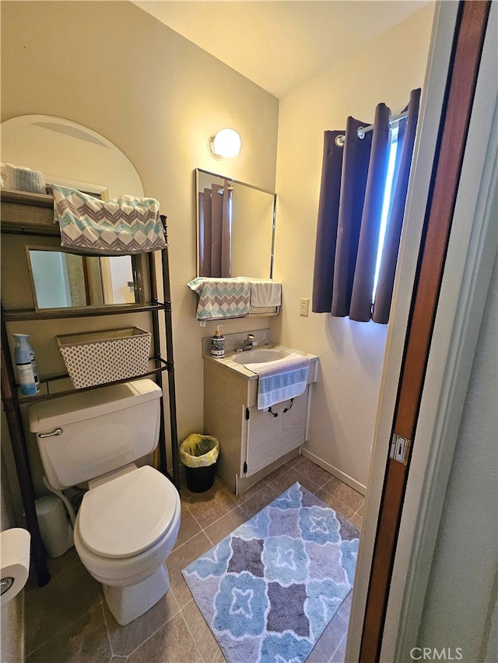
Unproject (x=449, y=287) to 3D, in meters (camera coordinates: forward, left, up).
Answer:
(0.50, -0.38, 0.08)

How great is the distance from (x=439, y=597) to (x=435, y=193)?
0.91 m

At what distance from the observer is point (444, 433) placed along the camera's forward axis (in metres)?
0.54

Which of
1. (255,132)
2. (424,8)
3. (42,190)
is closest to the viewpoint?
(42,190)

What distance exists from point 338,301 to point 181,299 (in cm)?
95

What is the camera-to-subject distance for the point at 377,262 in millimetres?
1427

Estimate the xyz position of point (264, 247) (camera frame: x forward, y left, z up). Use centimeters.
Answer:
(197, -11, 62)

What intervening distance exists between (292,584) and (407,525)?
953mm

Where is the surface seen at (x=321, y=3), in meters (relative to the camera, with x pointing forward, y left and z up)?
(1.20, -0.33, 1.48)

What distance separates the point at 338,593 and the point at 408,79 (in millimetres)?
2404

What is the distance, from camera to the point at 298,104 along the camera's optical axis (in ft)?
5.66

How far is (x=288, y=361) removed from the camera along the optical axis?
66.2 inches

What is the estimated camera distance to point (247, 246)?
6.20ft

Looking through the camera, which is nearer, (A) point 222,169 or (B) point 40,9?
(B) point 40,9

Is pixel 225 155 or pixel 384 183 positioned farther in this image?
pixel 225 155

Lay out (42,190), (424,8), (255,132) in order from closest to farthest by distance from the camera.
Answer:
(42,190), (424,8), (255,132)

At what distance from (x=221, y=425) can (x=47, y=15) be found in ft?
6.88

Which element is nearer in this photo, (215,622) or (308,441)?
(215,622)

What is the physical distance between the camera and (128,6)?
1218 mm

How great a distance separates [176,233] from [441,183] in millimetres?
1355

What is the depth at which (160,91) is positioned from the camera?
1385 mm

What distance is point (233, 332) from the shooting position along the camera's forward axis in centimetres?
195

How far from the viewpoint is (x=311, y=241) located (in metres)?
1.77
